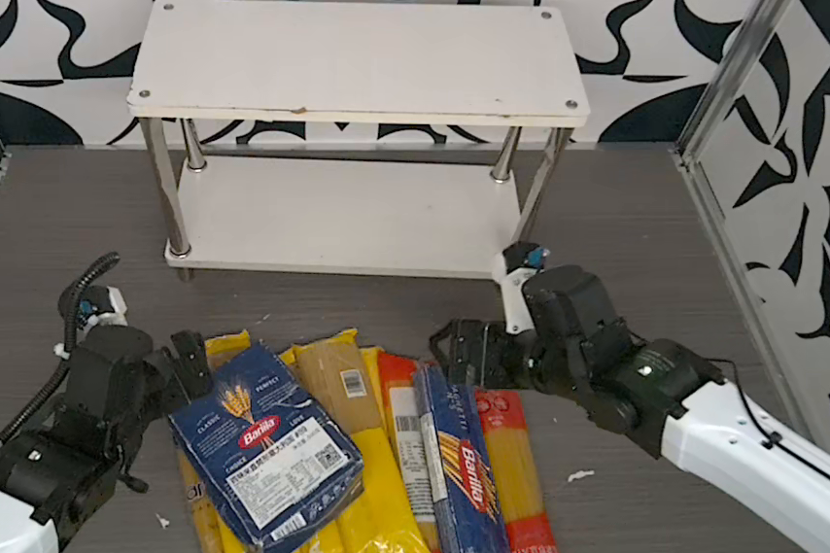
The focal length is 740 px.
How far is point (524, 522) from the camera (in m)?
0.814
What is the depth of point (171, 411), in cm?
72.6
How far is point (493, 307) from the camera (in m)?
1.049
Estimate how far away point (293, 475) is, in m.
0.769
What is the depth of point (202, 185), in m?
1.128
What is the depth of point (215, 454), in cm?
78.5
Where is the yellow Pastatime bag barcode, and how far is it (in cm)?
(386, 533), 77.8 cm
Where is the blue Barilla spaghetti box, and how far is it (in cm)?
(471, 504), 80.4 cm
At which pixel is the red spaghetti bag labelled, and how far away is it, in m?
(407, 382), 0.918 m
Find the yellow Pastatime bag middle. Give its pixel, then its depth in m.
(329, 550), 0.790 m
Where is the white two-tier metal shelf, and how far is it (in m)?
(393, 139), 1.269 m
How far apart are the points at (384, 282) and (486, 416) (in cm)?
25.2
